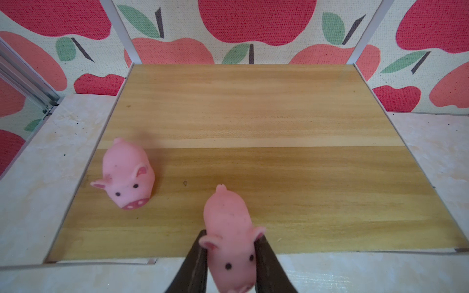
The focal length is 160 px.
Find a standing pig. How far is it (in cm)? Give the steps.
Pixel: (127, 175)
Edges: (102, 163), (152, 187)
Apparent size = √((152 − 102)² + (187 − 163)²) = 55 px
Physical size ≈ 3.8 cm
Depth = focal length × physical size ÷ apparent size = 160 × 3.8 ÷ 55 = 11.1 cm
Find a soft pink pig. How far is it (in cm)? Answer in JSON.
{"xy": [229, 255], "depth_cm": 8.0}
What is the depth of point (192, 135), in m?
0.157
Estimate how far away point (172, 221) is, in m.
0.120
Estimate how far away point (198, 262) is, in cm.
6.9
